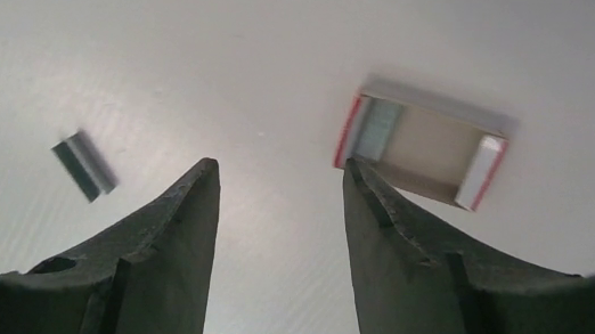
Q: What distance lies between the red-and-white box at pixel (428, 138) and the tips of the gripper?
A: 10.0 centimetres away.
